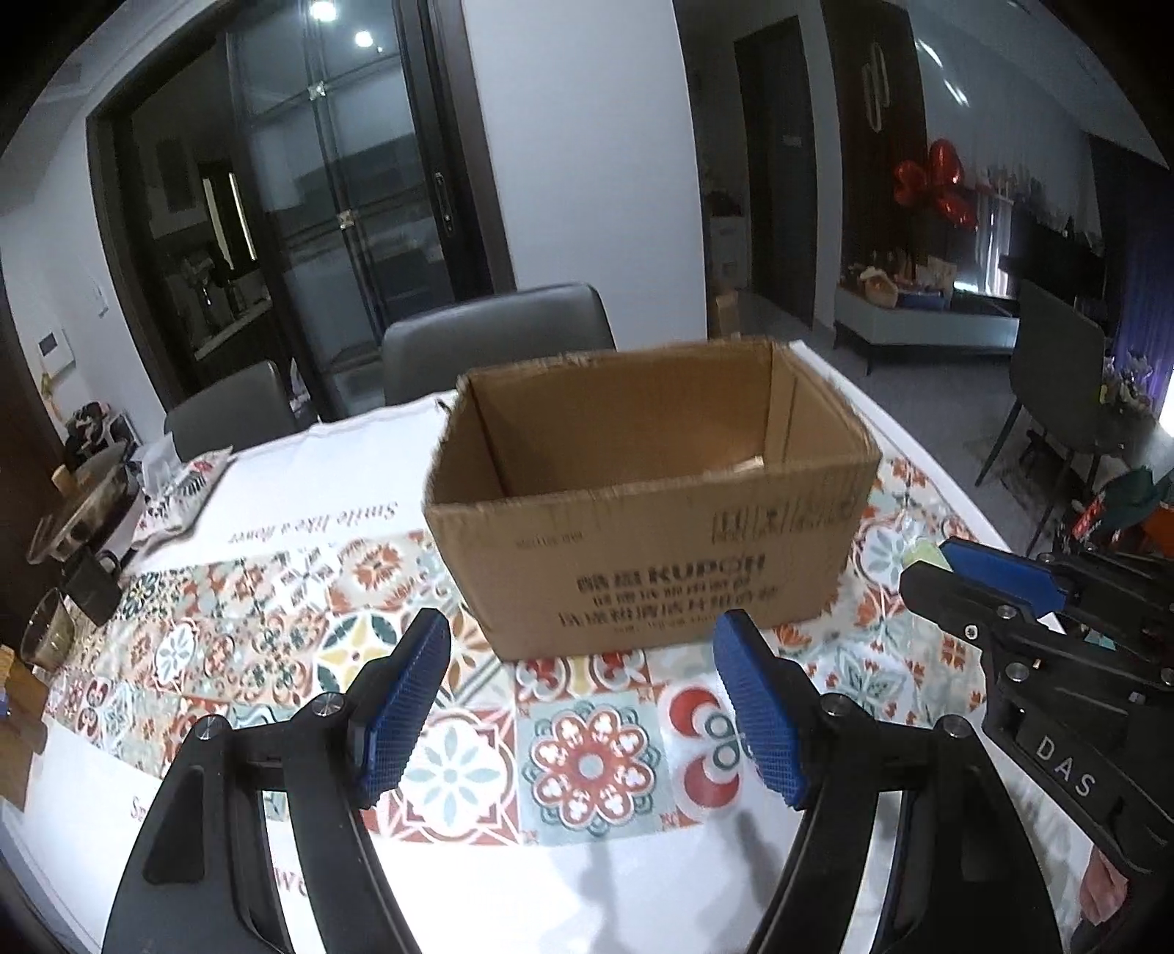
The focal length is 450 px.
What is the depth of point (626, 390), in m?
0.317
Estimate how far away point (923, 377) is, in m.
1.883
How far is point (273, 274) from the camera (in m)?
1.136
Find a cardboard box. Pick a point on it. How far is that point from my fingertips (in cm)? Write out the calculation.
Where the fingertips would meet: at (580, 616), depth ≈ 13.1 cm
Cardboard box: at (609, 501), depth ≈ 19.6 cm
Forward = object depth − fingertip depth = 19.6 − 13.1 = 6.5 cm
Right of the fingertips ≈ 1.2 cm
Down from the fingertips ≈ -3.4 cm
Total distance = √(forward² + right² + down²) = √(6.5² + 1.2² + (-3.4)²) = 7.4 cm
